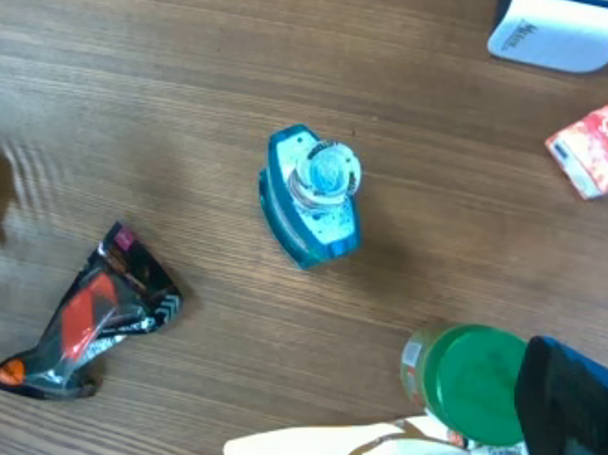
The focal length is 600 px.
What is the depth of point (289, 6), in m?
0.491
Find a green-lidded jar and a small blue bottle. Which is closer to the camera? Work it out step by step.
Green-lidded jar: at (463, 358), depth ≈ 34.5 cm
Small blue bottle: at (313, 177), depth ≈ 27.9 cm
Comparison: 27.9 < 34.5
Closer: small blue bottle
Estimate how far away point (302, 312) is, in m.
0.435
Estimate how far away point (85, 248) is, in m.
0.450
